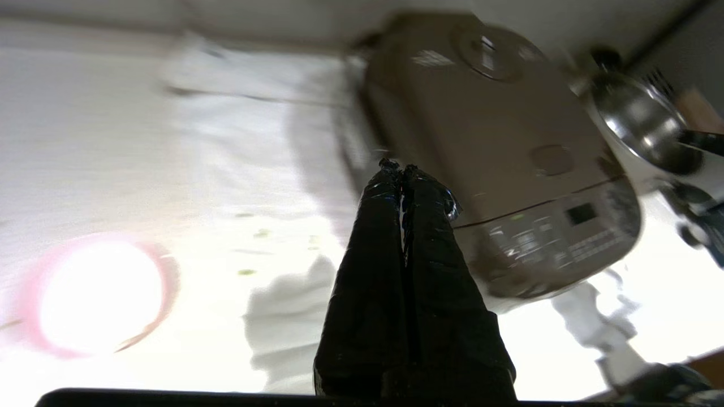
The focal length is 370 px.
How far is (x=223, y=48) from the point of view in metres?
0.559

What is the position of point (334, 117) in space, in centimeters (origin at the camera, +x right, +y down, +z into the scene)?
(-4.2, -14.8, 58.9)

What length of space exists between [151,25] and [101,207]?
0.855 feet

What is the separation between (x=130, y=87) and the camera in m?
0.509

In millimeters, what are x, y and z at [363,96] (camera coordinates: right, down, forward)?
(3, -133, 432)

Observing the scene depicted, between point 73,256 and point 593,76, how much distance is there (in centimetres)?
95.0

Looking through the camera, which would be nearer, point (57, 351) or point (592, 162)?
point (57, 351)

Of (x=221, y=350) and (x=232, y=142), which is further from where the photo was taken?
(x=232, y=142)

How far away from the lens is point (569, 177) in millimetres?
409

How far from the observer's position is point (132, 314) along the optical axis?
0.379 m

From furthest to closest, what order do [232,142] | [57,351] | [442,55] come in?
[232,142]
[442,55]
[57,351]

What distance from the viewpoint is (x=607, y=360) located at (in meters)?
0.550

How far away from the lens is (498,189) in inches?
14.28

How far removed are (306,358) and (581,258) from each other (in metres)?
0.299

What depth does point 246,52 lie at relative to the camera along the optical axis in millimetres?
572

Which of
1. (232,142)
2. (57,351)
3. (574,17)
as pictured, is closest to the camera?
(57,351)

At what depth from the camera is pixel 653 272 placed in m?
0.673

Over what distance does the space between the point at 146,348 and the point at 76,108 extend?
32.2 centimetres

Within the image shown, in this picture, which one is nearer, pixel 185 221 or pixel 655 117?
pixel 185 221

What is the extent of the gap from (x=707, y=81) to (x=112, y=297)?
1006mm

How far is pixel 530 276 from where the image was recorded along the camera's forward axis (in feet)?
1.100

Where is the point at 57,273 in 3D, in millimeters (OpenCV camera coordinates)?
(-304, 61, 375)

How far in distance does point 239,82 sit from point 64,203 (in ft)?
0.891
